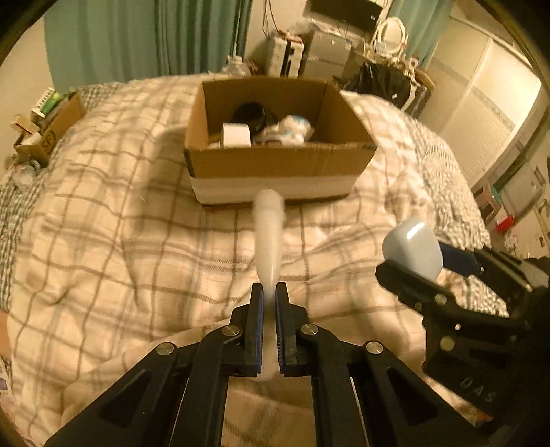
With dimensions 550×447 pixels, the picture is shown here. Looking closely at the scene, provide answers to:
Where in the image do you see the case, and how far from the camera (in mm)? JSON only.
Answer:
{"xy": [412, 248], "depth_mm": 105}

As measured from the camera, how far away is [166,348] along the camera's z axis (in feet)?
0.215

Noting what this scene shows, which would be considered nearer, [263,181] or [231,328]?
[231,328]

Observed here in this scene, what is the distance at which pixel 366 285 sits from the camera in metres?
0.188

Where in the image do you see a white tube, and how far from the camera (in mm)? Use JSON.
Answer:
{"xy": [268, 237], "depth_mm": 132}

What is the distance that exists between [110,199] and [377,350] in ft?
1.108

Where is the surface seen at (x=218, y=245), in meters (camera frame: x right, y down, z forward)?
(-0.062, 0.013, 0.265)

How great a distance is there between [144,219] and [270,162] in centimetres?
18.2

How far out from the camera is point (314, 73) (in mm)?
1534

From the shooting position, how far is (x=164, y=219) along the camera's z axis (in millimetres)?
256

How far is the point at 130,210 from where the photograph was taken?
0.257 meters

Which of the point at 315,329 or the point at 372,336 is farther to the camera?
the point at 372,336

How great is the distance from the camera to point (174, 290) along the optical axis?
210mm

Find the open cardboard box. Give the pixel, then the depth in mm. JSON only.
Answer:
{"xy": [275, 161], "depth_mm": 208}

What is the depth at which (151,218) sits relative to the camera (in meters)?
0.252

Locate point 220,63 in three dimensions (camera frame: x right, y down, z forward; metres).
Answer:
(-0.495, -1.827, 1.661)

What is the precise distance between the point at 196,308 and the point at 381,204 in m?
0.324

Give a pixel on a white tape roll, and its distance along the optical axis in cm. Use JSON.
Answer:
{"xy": [235, 134], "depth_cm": 21.5}

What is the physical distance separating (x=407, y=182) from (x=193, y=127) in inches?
14.75

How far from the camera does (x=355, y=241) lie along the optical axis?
0.246m

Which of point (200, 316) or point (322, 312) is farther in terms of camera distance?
point (200, 316)
